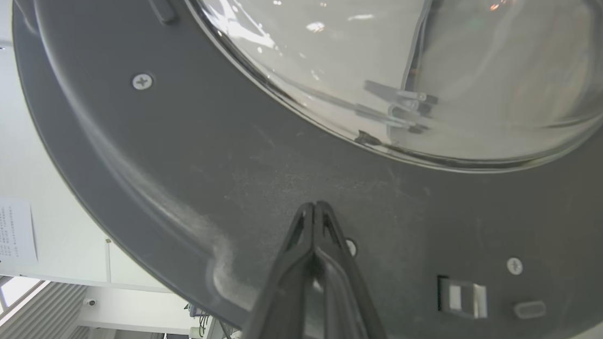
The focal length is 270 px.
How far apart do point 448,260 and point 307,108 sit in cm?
9.7

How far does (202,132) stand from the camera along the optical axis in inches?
4.86

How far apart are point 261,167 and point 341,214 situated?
1.60 inches

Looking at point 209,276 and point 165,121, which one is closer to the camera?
point 209,276

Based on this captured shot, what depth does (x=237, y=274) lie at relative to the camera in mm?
99

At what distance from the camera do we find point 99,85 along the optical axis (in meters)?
0.12

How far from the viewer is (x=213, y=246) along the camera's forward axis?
0.10 m

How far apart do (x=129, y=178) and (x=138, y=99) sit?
0.04 m

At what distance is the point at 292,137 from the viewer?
130 millimetres

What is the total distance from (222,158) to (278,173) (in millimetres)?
25

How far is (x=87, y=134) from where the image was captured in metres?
0.12

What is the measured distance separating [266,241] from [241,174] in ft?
0.10

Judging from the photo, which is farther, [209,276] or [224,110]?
[224,110]

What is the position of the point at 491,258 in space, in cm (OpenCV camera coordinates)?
(8.4, 3.9, 10.8)

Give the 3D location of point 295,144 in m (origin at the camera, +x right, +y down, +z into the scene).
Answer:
(-0.003, -0.012, 0.128)

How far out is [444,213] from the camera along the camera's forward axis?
0.12 meters

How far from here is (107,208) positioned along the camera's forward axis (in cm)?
10.8

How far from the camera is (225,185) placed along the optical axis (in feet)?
0.37

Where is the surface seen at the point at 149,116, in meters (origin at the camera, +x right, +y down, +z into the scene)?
(-0.066, -0.023, 0.123)
